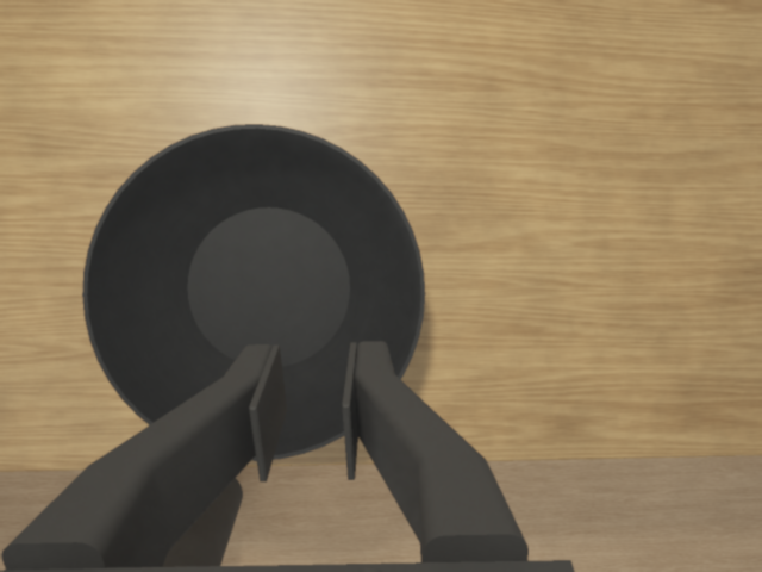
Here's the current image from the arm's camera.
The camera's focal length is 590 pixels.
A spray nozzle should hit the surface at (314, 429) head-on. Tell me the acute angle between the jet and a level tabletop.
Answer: Approx. 16 degrees
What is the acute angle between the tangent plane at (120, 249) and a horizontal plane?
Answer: Approx. 69 degrees
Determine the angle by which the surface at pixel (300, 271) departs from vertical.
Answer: Approx. 90 degrees
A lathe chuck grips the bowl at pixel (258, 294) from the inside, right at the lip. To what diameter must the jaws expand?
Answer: Approx. 22 centimetres
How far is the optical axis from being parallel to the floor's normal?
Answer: Approx. 6 degrees
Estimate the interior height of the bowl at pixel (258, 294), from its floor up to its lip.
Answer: Approx. 9 centimetres
